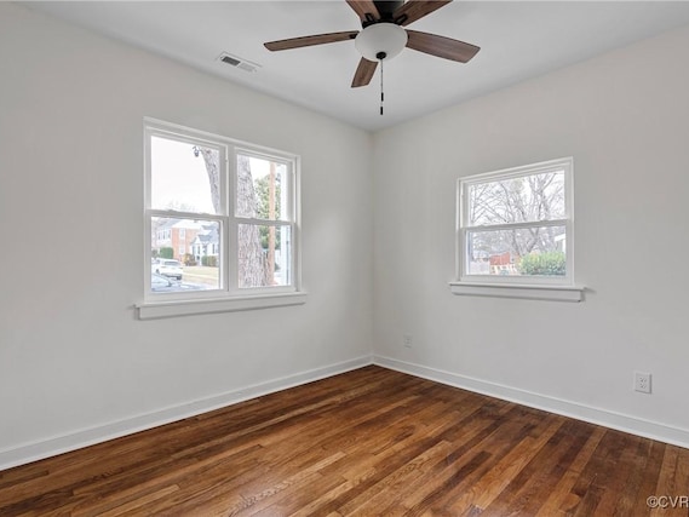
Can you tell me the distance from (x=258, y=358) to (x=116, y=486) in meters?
1.48

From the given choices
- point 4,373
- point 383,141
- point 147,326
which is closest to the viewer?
point 4,373

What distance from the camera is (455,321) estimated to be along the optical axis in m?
3.70

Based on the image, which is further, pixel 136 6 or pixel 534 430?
pixel 534 430

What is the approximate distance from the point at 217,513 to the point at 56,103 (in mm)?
2565

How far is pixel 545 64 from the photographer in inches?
117

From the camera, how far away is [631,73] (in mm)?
2714

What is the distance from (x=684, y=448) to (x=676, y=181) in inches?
68.0

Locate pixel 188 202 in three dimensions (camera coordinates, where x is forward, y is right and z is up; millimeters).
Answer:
(3008, -1259, 448)

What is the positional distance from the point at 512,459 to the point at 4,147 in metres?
3.54

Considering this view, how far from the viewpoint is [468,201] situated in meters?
3.72

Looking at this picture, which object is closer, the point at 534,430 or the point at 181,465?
the point at 181,465

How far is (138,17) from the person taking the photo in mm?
2351

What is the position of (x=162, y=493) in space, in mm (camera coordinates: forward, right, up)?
(1944, -947, -1223)

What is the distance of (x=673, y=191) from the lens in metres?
2.56

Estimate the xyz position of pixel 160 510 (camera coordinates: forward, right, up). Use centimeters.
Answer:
(181, -89, -122)

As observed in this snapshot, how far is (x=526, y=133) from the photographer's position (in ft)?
10.6

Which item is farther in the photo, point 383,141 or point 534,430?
point 383,141

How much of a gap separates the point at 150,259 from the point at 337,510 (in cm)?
207

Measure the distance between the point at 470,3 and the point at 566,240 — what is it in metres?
1.87

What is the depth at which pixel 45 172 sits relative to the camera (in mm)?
2288

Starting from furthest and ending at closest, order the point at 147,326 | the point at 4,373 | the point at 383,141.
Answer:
the point at 383,141 → the point at 147,326 → the point at 4,373

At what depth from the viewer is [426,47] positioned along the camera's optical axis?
7.26 ft
